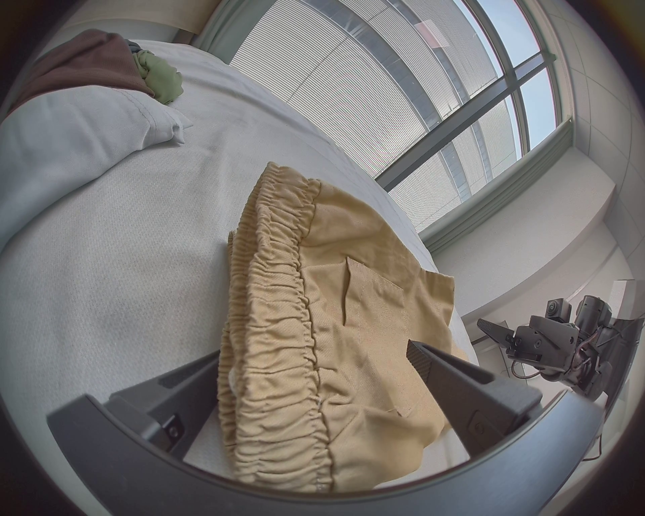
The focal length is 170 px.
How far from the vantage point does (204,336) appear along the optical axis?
0.074 metres

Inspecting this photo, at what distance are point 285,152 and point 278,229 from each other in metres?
0.256

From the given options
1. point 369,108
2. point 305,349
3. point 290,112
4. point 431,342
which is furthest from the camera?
point 369,108

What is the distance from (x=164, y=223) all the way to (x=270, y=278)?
87 millimetres

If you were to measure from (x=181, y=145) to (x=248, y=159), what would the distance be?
0.079 meters

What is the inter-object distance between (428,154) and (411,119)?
29.2 cm

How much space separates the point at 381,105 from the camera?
34.31 inches

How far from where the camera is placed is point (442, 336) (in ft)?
0.720

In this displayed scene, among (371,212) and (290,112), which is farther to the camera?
(290,112)

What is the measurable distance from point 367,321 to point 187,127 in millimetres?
265

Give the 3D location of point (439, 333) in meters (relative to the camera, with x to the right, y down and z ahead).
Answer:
(0.176, 0.114, 0.219)

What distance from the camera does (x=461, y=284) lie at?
4.892 ft

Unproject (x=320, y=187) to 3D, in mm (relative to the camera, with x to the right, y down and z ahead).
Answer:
(-1, -42, 97)

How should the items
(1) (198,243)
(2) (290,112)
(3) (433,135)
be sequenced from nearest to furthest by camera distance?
(1) (198,243) < (2) (290,112) < (3) (433,135)

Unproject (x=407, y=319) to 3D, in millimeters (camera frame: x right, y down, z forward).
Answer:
(114, 81, 211)

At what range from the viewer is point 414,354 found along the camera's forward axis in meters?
0.082

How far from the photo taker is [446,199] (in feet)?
4.472

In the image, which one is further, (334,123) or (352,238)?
(334,123)

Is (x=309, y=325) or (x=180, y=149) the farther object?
(x=180, y=149)

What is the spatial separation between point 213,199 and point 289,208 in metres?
0.083

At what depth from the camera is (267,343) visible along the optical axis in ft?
0.175

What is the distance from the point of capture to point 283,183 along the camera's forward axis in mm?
86

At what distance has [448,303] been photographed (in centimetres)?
25.8
